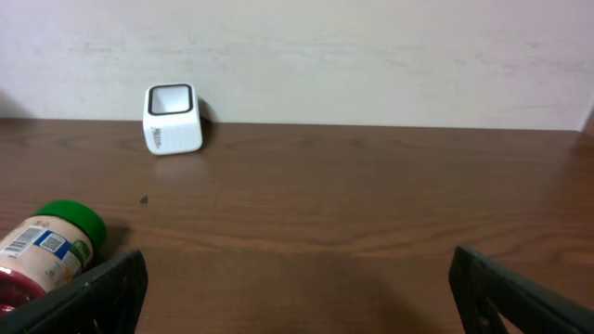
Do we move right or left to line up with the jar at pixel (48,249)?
left
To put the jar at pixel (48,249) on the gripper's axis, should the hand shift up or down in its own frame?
down
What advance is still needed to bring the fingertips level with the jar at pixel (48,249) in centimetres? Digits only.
11.7
